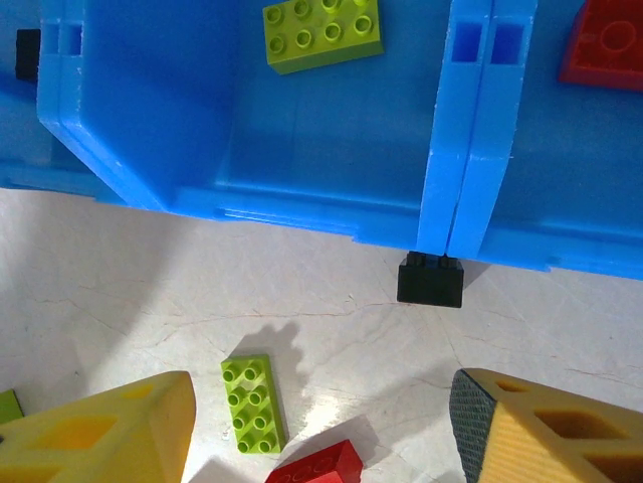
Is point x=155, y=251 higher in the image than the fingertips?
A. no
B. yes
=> B.
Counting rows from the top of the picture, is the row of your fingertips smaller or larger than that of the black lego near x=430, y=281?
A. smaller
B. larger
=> B.
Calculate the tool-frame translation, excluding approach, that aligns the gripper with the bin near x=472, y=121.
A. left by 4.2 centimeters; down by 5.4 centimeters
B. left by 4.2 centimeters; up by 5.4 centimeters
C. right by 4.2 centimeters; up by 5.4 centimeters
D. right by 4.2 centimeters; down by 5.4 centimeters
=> C.
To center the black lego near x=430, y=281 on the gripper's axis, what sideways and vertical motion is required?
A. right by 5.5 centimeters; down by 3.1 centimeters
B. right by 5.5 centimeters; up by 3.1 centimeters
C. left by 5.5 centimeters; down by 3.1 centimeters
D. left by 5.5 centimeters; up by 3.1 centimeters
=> A.
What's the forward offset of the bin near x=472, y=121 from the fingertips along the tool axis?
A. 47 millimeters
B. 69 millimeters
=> A.
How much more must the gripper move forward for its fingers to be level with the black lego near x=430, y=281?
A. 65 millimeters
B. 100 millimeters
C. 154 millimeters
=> B.
